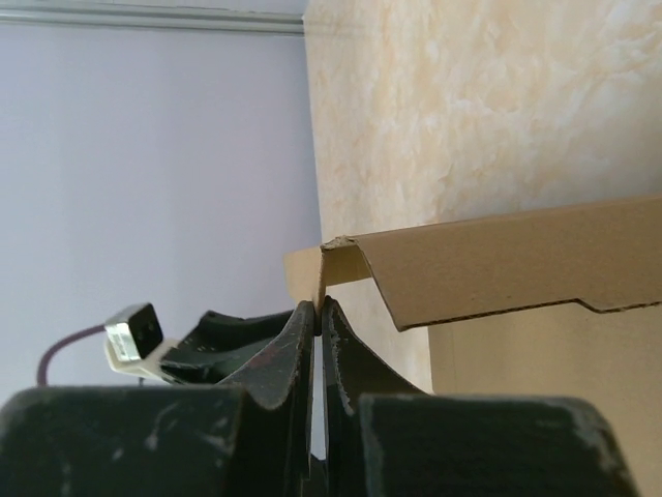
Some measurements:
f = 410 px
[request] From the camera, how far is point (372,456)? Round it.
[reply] around 3 cm
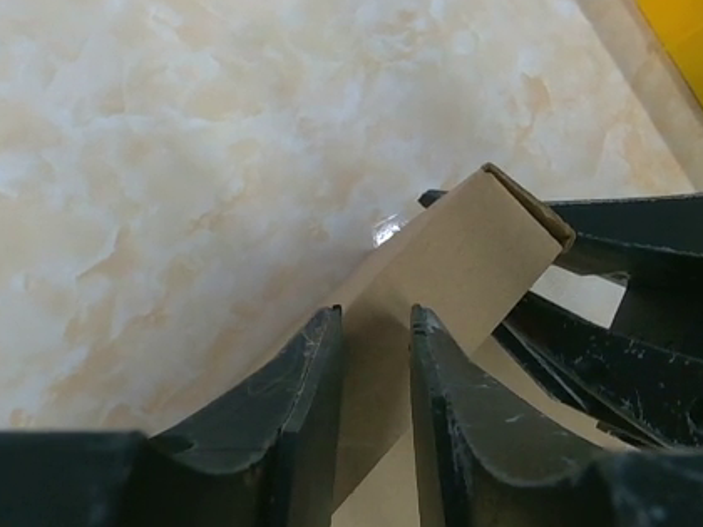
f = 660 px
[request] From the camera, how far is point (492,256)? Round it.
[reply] around 16 cm
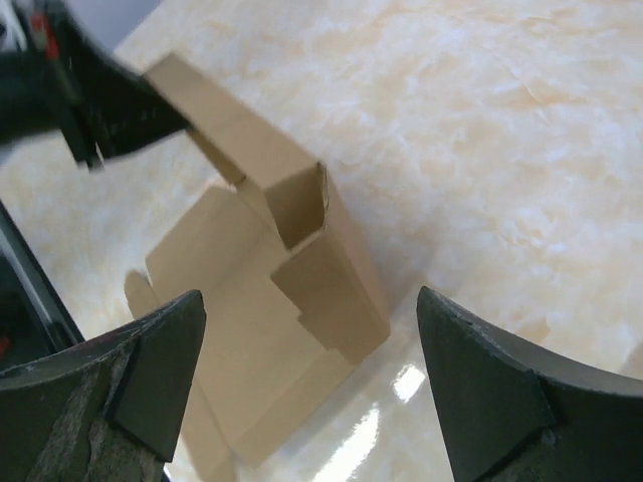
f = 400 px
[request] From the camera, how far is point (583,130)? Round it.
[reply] around 32 cm
